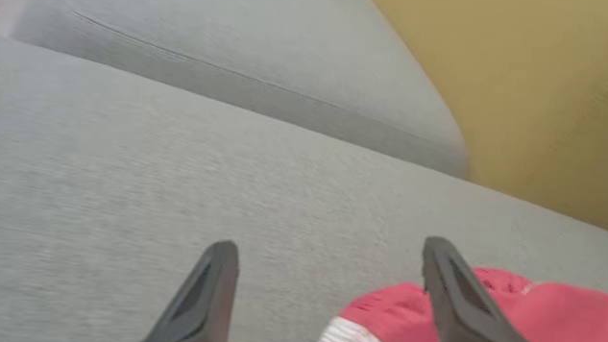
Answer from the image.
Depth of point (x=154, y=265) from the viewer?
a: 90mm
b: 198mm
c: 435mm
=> b: 198mm
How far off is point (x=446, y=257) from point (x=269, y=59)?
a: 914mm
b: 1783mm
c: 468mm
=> c: 468mm
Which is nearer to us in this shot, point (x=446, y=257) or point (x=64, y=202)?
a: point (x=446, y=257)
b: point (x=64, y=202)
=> a: point (x=446, y=257)
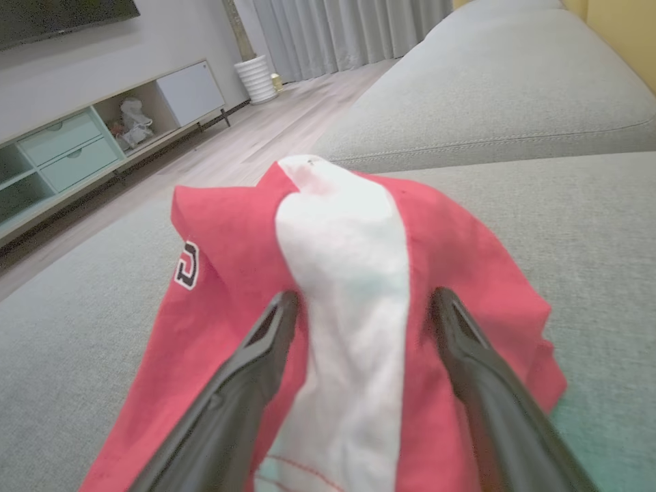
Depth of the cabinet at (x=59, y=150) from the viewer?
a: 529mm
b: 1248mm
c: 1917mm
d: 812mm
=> c: 1917mm
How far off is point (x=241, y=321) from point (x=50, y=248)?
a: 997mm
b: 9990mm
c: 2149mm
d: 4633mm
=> c: 2149mm
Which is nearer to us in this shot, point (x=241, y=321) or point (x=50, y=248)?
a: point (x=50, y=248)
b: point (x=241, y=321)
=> b: point (x=241, y=321)
